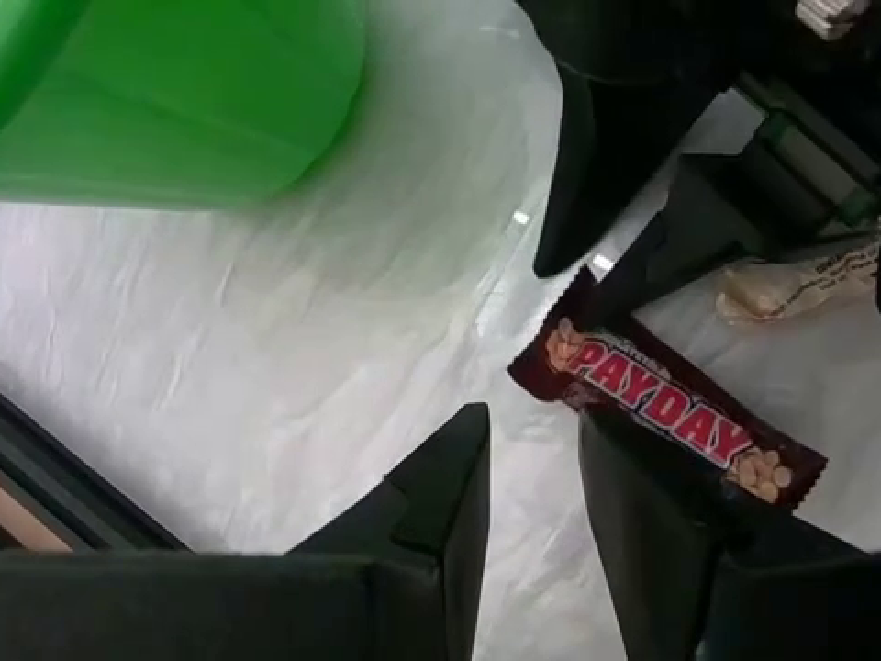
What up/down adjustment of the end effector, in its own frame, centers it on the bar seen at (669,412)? down by 3.1 cm
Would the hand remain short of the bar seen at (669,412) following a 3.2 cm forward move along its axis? yes
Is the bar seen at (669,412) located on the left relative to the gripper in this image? no
